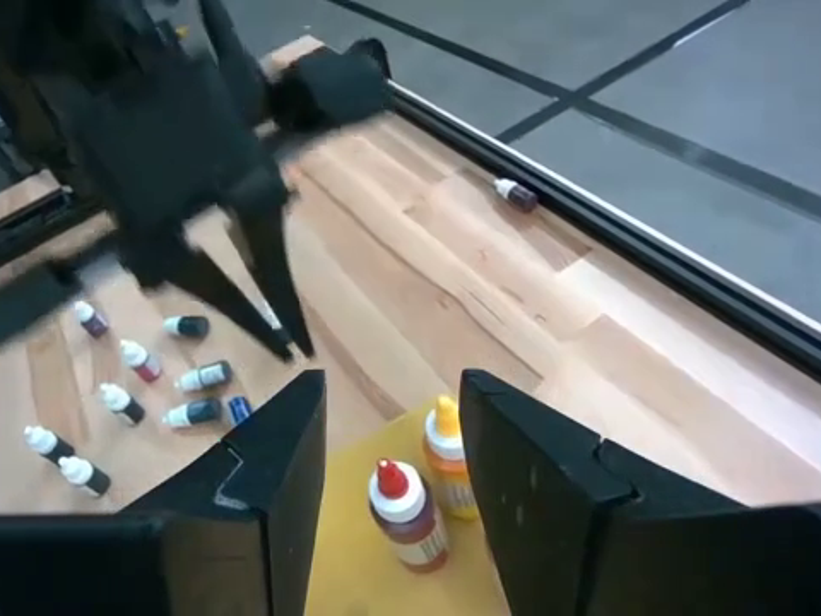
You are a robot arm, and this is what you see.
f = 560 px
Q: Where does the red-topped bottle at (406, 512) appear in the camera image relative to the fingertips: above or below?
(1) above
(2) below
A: 2
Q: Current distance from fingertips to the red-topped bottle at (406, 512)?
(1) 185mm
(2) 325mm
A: 1
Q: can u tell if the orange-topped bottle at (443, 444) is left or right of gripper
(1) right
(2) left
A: 1
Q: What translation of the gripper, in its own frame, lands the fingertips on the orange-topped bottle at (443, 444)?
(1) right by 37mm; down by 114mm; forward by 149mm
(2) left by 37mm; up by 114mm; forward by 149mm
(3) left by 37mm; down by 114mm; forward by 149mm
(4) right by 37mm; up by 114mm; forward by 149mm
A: 1
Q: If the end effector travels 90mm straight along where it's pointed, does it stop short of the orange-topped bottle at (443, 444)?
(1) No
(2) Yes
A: 2
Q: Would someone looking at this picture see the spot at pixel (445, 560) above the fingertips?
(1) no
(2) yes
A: 1
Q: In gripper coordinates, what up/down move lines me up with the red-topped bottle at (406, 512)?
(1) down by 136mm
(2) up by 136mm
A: 1
